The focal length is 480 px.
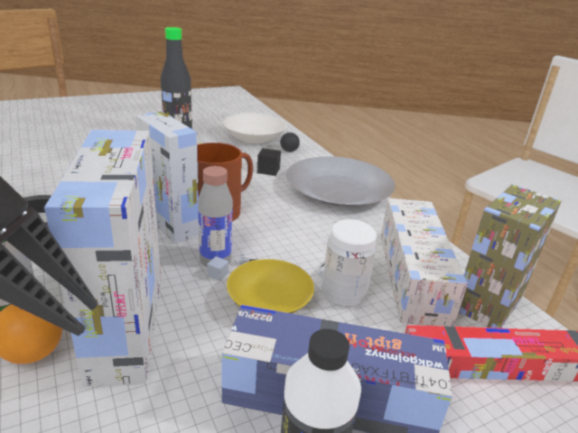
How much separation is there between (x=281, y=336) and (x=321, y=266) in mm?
208

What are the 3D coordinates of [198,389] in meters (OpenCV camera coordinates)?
(-0.092, 0.175, 0.487)

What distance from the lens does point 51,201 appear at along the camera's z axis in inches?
15.07

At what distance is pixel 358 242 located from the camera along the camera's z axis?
1.842 ft

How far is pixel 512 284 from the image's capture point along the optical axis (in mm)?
556

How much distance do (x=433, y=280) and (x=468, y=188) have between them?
1206 millimetres

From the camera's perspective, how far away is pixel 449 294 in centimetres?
56.8

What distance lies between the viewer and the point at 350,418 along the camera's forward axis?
0.369 m

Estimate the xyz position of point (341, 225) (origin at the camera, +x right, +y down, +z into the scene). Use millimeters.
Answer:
(65, 12, 590)

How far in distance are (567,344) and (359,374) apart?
10.47 inches

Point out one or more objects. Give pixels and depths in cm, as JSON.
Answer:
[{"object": "bowl", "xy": [255, 127], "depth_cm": 112.4}, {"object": "bottle", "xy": [176, 80], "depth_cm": 94.2}, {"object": "box", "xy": [111, 253], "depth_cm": 40.5}]

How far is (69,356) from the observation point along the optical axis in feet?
1.676

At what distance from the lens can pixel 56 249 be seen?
0.375m

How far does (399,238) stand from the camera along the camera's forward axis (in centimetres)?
63.2

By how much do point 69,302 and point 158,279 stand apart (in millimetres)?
180

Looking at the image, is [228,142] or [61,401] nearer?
[61,401]

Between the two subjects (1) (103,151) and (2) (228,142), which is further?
(2) (228,142)

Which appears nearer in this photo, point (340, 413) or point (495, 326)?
point (340, 413)
